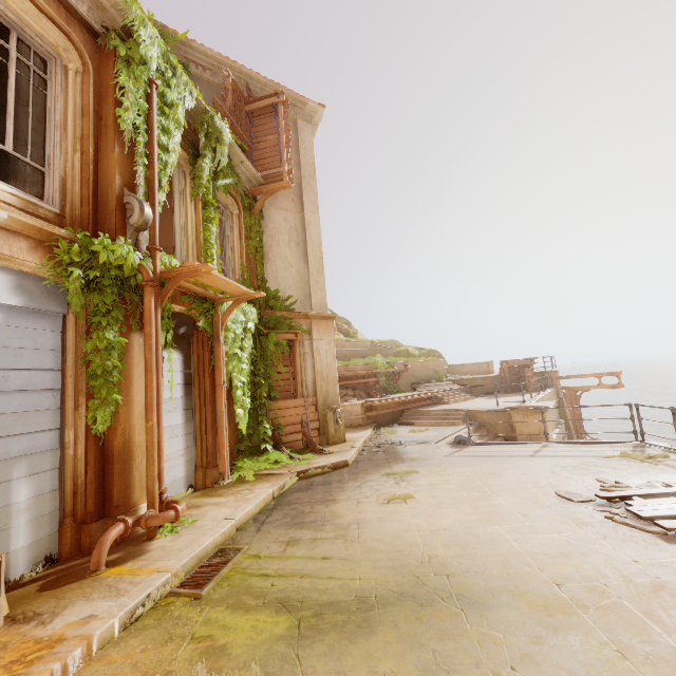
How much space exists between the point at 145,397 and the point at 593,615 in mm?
5986

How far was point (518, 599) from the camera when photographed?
331 centimetres

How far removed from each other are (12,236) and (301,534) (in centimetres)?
565

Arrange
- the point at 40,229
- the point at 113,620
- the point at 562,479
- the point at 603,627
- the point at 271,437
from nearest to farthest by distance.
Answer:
1. the point at 603,627
2. the point at 113,620
3. the point at 40,229
4. the point at 562,479
5. the point at 271,437

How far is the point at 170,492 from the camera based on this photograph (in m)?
6.75

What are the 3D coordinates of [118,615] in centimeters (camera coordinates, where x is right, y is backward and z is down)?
(-215, -331, 272)

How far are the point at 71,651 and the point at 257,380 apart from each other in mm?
7021

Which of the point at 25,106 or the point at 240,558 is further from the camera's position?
the point at 25,106

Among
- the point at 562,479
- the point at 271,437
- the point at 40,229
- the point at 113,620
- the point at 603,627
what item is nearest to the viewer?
the point at 603,627

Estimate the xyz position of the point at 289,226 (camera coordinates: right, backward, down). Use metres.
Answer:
(-1.74, -12.27, -4.04)

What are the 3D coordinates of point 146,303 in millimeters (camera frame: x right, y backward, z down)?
(-3115, -5492, -558)

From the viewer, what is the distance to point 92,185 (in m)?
5.57

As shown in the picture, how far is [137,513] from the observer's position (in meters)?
5.33

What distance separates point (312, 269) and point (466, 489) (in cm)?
869

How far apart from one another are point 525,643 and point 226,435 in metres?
6.75

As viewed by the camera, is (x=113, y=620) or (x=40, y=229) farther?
(x=40, y=229)

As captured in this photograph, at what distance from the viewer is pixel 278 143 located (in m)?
11.4

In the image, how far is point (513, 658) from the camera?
2.64 m

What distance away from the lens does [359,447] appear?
10.8 m

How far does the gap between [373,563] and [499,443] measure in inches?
286

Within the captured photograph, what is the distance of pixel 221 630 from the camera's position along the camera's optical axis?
3246 mm

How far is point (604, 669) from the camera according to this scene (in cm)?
248

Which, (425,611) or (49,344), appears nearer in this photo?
(425,611)
